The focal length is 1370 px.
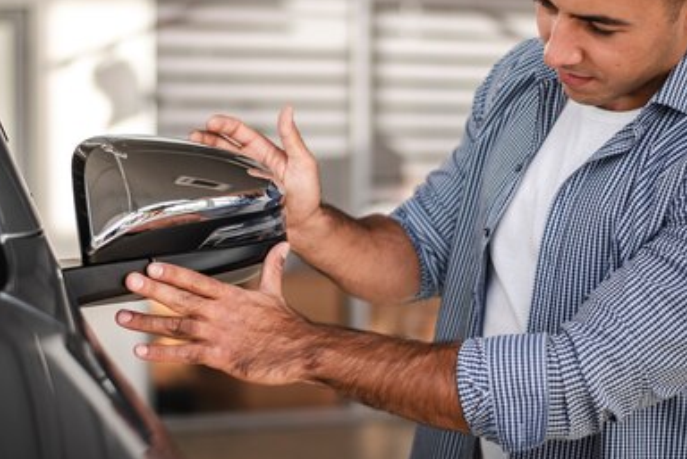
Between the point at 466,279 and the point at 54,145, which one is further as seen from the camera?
the point at 54,145

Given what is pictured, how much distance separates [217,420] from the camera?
270 inches

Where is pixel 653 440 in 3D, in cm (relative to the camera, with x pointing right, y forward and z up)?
(39, 171, -26)

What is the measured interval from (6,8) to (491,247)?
499 cm

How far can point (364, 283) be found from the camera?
2031 millimetres

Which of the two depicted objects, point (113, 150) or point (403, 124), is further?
point (403, 124)

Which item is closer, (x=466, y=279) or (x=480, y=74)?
(x=466, y=279)

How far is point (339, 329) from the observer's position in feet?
5.21

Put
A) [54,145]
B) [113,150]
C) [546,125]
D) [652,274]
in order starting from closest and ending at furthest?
[113,150] → [652,274] → [546,125] → [54,145]

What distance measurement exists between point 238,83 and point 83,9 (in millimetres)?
856

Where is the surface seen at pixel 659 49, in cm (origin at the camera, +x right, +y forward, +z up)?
(39, 168, 22)

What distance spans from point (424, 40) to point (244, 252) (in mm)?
5948

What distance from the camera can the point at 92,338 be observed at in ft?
3.65

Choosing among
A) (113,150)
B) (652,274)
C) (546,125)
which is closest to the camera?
(113,150)

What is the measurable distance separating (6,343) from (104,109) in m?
5.68

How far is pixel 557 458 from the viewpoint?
179 centimetres

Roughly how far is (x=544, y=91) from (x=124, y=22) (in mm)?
4917

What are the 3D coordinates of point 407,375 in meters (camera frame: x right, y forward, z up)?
(0.07, 1.55, -0.17)

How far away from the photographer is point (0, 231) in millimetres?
1087

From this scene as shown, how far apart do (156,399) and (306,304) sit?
905mm

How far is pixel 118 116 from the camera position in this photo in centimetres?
663

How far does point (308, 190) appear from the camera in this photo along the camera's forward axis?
1.90 m

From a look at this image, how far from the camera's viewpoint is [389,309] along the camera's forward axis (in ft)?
24.0
